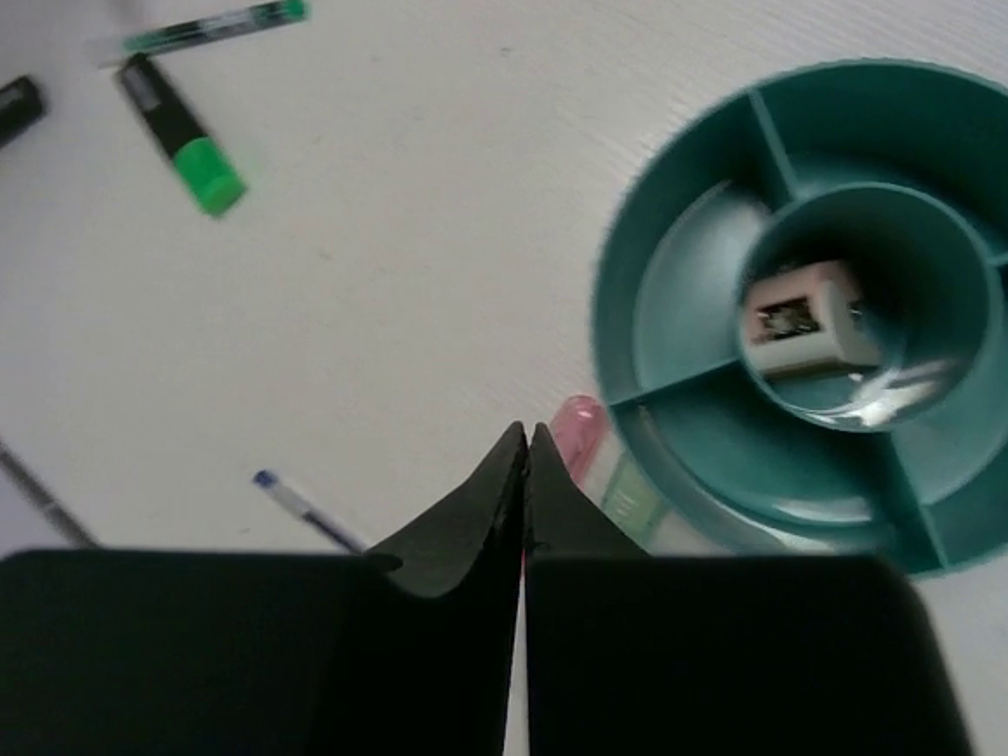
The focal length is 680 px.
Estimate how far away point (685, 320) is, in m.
0.272
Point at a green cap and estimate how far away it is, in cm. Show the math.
Position in the image: (202, 164)
Opposite edges: (186, 144), (229, 205)
Size in the image = √((229 − 186)² + (205 − 144)²) = 75 px
Actual size ≈ 3.7 cm
Depth = focal length × actual size ÷ size in the image = 680 × 3.7 ÷ 75 = 33.5 cm
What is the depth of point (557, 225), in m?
0.313
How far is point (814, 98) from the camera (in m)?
0.210
